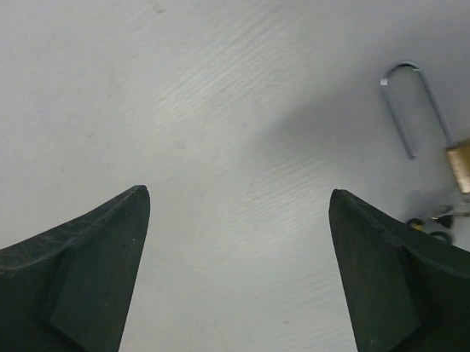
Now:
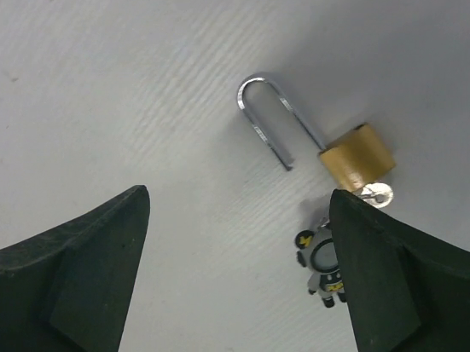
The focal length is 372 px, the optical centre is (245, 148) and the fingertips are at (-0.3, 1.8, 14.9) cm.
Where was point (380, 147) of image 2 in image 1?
out of view
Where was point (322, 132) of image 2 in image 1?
[456, 129]
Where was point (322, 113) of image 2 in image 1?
[462, 111]
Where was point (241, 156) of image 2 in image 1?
[367, 135]
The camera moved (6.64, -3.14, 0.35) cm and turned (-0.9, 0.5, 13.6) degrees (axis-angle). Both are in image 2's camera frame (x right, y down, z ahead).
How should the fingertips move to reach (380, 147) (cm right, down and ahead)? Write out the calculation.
Same point in image 1: out of view, so can't triangulate
Depth by eye ≈ 18.6 cm
Right of the camera = (x - centre x) * depth / focal length = (380 - 245) * 18.6 / 372 = 6.8 cm
Down from the camera = (y - centre y) * depth / focal length = (147 - 148) * 18.6 / 372 = -0.1 cm
Offset = (right, down, depth) - fingertips = (6.8, -0.1, 18.6) - (-0.3, 1.8, 14.9) = (7.1, -1.9, 3.7) cm
Between the fingers? no
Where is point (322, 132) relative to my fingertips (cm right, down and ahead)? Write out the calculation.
Same point in image 1: (456, 129)
Lens distortion: small
Corrected for the turn = (456, 129) rotated by (0.9, -0.5, -13.6) degrees = (441, 75)
Shift in x = 441 - 322 = 119 px
Pixels from centre = 441 - 245 = 196 px
Depth = (focal length * move right - pixels from centre * move ahead) / shift = (372 * 6.64 - 196 * 0.35) / 119 = (2470.08 - 68.6) / 119 = 2401.48 / 119 = 20.2 cm
Right of the camera = (x - centre x) * depth / focal length = (322 - 245) * 20.2 / 372 = 4.2 cm
Down from the camera = (y - centre y) * depth / focal length = (132 - 148) * 20.2 / 372 = -0.9 cm
Offset = (right, down, depth) - fingertips = (4.2, -0.9, 20.2) - (-0.3, 1.8, 14.9) = (4.5, -2.7, 5.3) cm
Between the fingers? no
